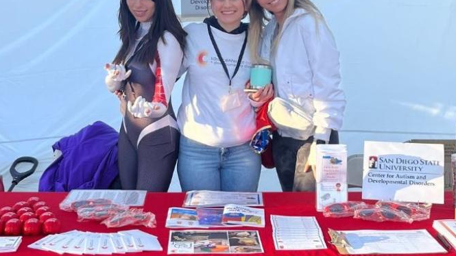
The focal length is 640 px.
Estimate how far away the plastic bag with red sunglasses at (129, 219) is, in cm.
187.3
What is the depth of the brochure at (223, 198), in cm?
215.6
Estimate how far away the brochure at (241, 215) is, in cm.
192.8
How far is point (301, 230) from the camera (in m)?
1.76
